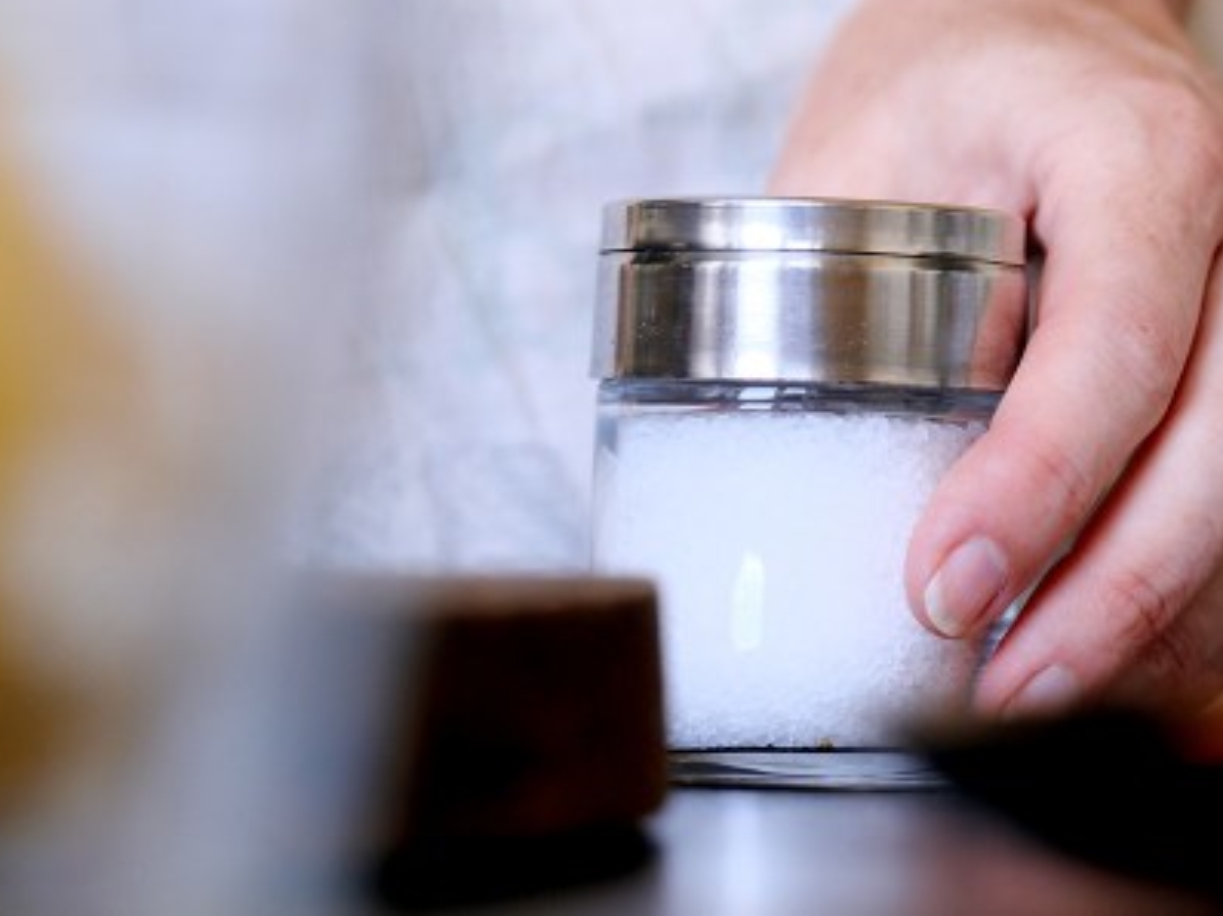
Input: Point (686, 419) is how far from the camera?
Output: 25 inches.
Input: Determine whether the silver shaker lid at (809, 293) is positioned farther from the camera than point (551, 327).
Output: No.
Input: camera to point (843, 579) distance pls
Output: 24 inches.
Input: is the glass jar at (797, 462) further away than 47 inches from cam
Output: No.
